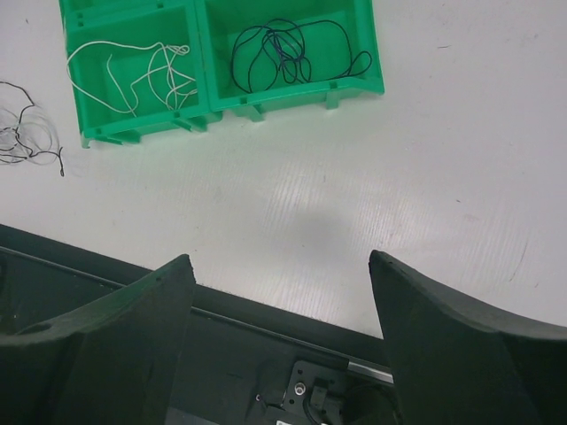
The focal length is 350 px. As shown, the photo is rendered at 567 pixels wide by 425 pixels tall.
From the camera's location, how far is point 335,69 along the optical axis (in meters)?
0.398

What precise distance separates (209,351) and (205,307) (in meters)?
0.055

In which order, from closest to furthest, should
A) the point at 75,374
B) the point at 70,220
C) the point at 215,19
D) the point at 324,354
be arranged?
the point at 75,374
the point at 215,19
the point at 324,354
the point at 70,220

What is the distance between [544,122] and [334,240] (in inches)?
10.43

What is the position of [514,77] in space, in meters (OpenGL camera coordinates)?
(0.254, 0.154, -0.378)

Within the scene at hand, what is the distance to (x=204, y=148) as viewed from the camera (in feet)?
1.400

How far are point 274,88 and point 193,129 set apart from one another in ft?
0.353

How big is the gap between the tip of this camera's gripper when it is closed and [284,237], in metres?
0.271

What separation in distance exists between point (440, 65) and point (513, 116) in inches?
3.88

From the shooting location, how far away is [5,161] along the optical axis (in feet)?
1.499

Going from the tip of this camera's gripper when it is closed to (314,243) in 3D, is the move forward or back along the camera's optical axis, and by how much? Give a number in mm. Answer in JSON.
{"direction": "forward", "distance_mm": 266}

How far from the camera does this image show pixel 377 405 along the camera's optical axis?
344mm

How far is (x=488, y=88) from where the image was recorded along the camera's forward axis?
1.254 ft

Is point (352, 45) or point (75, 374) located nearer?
point (75, 374)

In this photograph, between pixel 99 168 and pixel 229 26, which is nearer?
pixel 229 26

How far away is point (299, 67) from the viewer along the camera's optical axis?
0.402 m

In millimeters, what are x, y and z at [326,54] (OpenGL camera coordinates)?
(48, 188, -398)

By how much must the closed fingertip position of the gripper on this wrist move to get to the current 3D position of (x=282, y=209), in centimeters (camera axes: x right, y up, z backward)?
(-0.2, 2.7, -26.9)

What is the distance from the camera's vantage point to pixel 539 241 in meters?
0.384

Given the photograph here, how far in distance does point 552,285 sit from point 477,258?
0.085 meters

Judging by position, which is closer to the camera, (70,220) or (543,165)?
(543,165)

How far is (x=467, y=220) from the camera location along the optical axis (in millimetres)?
392

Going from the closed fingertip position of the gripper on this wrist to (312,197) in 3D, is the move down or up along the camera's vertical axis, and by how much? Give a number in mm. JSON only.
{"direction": "up", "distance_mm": 40}

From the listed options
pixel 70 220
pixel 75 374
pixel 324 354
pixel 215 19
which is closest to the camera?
pixel 75 374

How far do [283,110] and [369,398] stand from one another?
13.42 inches

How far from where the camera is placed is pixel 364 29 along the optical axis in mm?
356

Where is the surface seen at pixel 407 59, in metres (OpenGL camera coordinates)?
(0.141, 0.179, -0.391)
